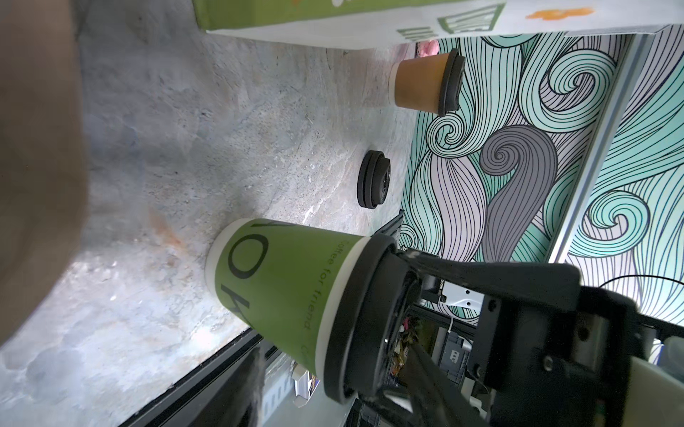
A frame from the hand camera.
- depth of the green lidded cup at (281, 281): 12.6 centimeters
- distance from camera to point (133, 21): 10.2 centimeters
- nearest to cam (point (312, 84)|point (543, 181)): point (312, 84)
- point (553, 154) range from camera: 59.6 centimeters
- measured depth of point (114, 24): 9.8 centimeters
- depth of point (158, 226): 12.9 centimeters
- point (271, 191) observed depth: 20.2 centimeters
